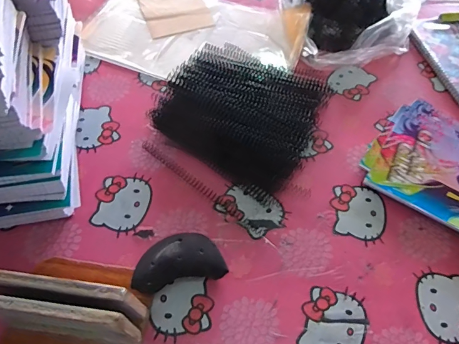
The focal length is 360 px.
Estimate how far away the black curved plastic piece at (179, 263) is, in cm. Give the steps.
Edges: (130, 286), (226, 264)
True span ≈ 11.9 cm
Span in pixels = √((226 − 130)² + (286 − 264)²) = 98 px
Depth = focal length × true span / span in pixels = 360 × 11.9 / 98 = 43.7 cm
